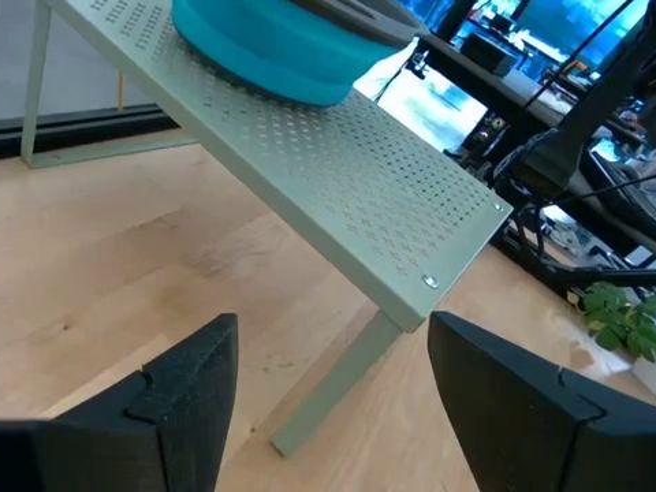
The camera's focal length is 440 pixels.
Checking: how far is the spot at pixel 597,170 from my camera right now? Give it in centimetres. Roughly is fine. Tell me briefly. Estimated at 109 cm.
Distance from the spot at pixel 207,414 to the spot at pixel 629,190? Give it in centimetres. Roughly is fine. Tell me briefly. It's about 120 cm.
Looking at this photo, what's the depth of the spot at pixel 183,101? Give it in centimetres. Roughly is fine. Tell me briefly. Estimated at 23 cm.
